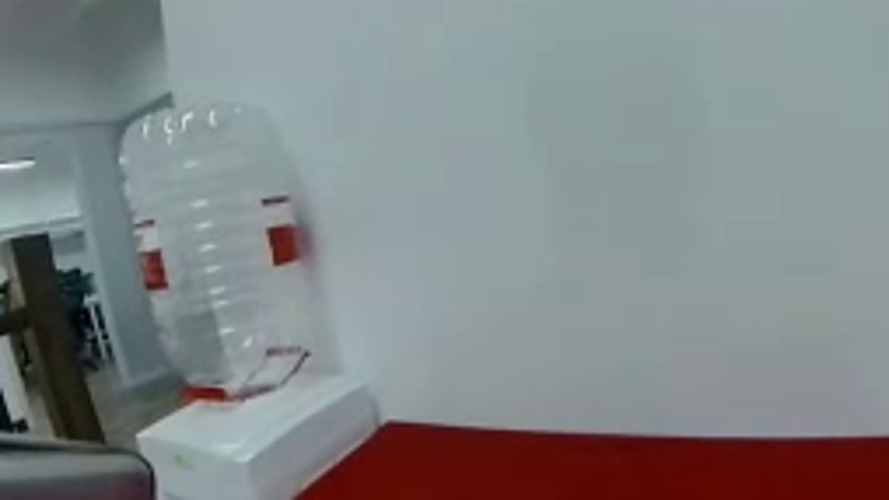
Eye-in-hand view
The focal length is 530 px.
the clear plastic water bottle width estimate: 23.9 centimetres
